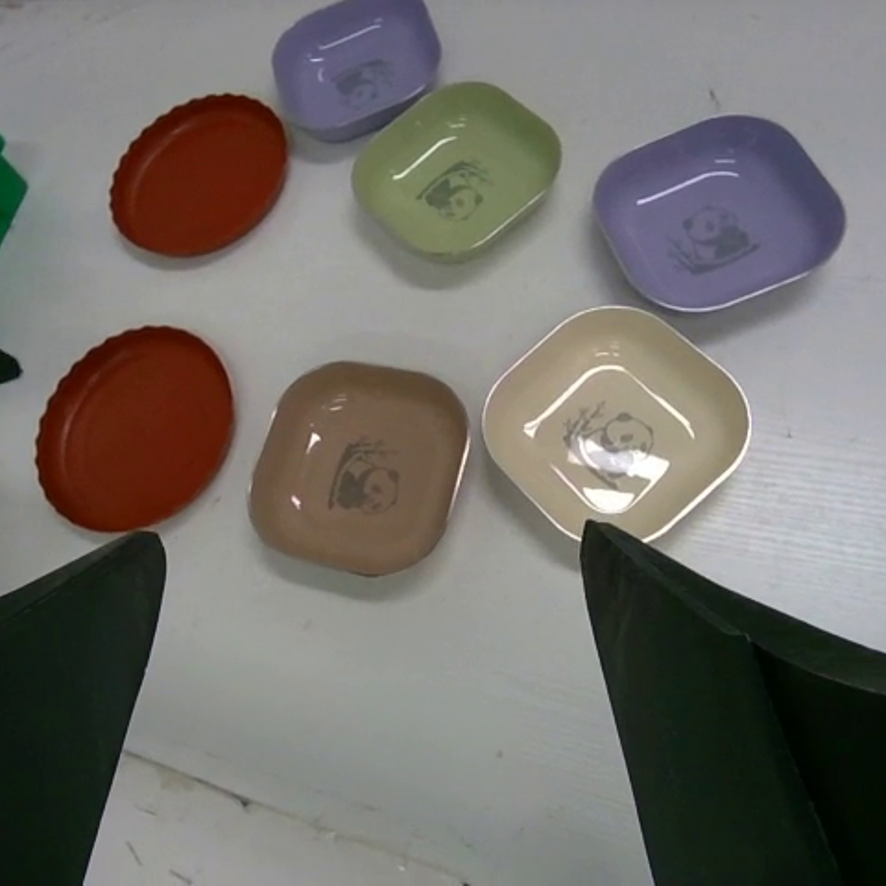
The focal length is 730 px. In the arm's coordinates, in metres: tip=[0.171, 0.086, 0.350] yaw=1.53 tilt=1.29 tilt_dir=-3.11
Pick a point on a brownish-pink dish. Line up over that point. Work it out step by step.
Brownish-pink dish: pixel (359, 471)
Where the gripper would land: (525, 687)
Gap right in the picture ~ -0.104 m
Gap up in the picture ~ 0.149 m
Picture right, in the arm's axes = (cos(yaw), sin(yaw)) = (cos(1.53), sin(1.53)) = (0.041, 0.999)
Picture up, in the arm's axes = (-sin(yaw), cos(yaw)) = (-0.999, 0.041)
Move = gap right * picture right + gap up * picture up = -0.104 * (0.041, 0.999) + 0.149 * (-0.999, 0.041) = (-0.153, -0.098) m
Goal = tip + move = (0.171, 0.086) + (-0.153, -0.098) = (0.018, -0.012) m
Distance to move = sqrt((-0.153)**2 + (-0.098)**2) = 0.182 m
Lined up before moving (within 0.02 m)? 0.182 >= 0.02, so no
